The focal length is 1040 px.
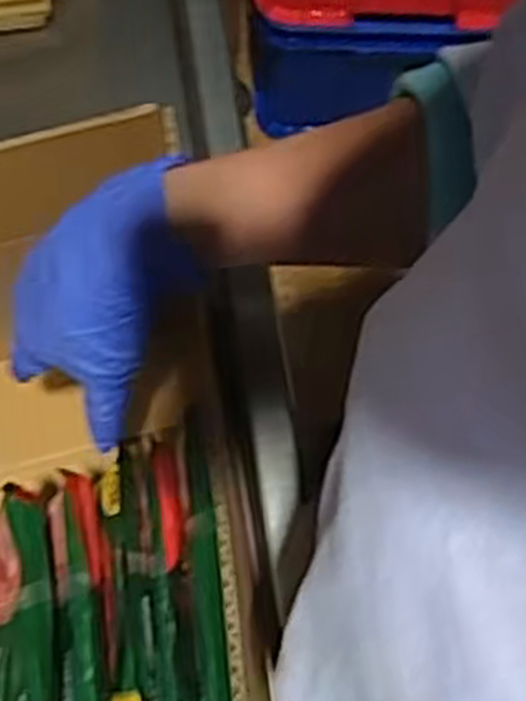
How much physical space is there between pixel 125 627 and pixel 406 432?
25.3 cm

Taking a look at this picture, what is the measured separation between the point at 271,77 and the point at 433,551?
1.153 m

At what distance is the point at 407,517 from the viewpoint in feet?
0.921

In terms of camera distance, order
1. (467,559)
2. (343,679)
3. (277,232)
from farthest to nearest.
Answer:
(277,232) → (343,679) → (467,559)

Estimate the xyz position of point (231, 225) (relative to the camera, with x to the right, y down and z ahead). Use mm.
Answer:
(-13, -50, 416)

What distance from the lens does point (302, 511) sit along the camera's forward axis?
0.503 metres

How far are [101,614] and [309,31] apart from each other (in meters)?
0.928

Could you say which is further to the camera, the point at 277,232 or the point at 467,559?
the point at 277,232

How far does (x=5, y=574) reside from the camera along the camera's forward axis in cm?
50.6

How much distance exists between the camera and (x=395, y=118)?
0.419 metres

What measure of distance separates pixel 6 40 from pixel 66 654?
48.6cm

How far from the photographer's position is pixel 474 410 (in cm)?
26.3

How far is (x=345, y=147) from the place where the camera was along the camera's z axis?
1.382ft

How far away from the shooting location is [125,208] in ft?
1.344

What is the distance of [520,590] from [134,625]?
0.916 feet

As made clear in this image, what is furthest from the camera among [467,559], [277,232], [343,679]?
[277,232]

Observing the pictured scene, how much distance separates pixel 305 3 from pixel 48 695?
3.144 ft

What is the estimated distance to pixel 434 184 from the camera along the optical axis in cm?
41.7

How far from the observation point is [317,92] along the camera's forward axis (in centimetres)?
136.6

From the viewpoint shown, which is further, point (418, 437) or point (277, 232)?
point (277, 232)

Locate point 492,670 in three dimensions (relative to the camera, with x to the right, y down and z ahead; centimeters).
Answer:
(5.4, 7.6, 24.9)

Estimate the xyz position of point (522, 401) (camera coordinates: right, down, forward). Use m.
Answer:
(0.062, 0.012, 0.249)
